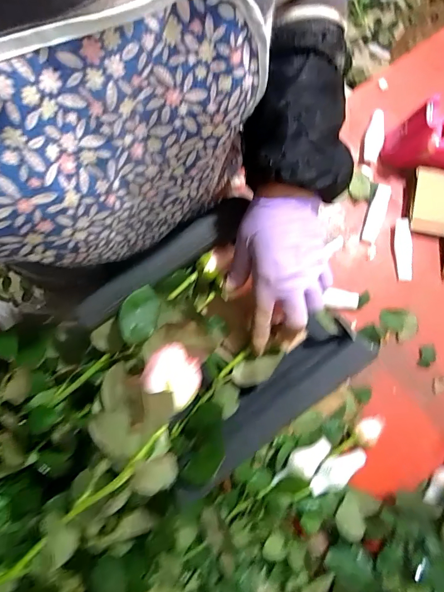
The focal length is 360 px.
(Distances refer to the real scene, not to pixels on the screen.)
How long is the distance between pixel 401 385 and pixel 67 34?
1.819 feet

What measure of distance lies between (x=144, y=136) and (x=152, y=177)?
3.8 centimetres

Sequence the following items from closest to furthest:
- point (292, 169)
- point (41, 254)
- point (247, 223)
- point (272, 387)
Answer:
point (41, 254) < point (292, 169) < point (247, 223) < point (272, 387)

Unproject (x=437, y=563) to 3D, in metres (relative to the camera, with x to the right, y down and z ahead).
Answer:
(0.260, 0.320, 0.469)

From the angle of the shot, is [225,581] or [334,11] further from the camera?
[225,581]

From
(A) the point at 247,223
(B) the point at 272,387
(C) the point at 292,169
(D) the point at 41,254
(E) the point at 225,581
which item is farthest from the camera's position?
(E) the point at 225,581

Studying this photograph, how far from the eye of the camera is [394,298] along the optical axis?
1.779ft

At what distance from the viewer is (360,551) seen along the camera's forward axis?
1.581 ft

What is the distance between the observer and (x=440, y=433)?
1.722 feet

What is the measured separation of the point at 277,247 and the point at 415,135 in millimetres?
341

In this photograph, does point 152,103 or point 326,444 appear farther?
point 326,444

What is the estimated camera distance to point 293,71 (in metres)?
0.298

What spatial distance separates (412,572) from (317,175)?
493 millimetres

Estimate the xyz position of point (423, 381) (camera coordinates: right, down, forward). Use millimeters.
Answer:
(289, 119, 534)

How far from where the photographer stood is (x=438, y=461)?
0.515 m

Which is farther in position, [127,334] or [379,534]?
[379,534]

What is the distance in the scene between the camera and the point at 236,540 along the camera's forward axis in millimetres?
460

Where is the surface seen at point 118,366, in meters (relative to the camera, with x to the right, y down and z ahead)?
(-0.098, 0.064, 0.352)

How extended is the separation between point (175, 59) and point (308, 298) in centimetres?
23.1

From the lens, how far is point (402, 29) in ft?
4.713

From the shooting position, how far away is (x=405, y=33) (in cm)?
144.4

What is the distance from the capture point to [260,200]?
0.319 metres

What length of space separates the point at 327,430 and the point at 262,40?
46.7 cm
